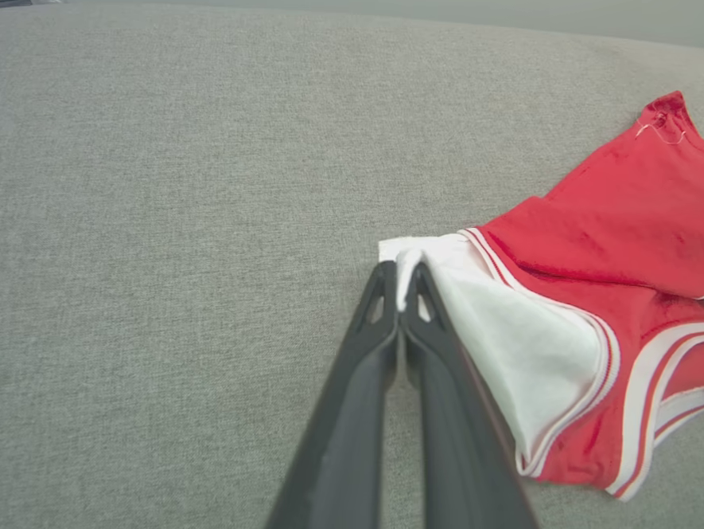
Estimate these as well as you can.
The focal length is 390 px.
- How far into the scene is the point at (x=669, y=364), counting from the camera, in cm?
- 19.9 cm
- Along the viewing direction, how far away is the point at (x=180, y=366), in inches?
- 7.1 in
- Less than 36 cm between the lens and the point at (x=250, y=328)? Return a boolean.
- True
